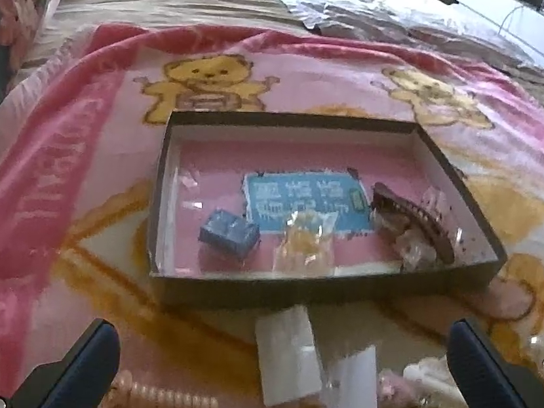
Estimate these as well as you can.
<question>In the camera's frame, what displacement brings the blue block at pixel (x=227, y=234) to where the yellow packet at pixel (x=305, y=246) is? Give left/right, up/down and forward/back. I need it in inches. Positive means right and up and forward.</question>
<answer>(2.4, -0.4, 0.4)</answer>
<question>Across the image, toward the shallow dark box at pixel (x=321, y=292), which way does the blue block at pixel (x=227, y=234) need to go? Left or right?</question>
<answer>right</answer>
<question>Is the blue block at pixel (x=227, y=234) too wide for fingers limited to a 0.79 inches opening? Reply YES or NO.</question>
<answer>YES</answer>
